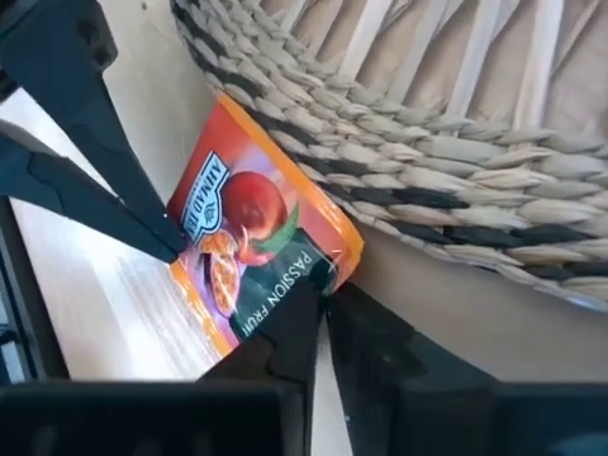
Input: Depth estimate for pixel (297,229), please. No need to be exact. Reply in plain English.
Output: Around 10 centimeters.
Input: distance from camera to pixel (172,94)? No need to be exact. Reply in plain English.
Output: Around 14 centimeters.
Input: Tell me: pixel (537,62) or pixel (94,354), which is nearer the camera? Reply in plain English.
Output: The nearer one is pixel (537,62).
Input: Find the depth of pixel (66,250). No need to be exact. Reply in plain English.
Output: Depth: 18 centimeters.
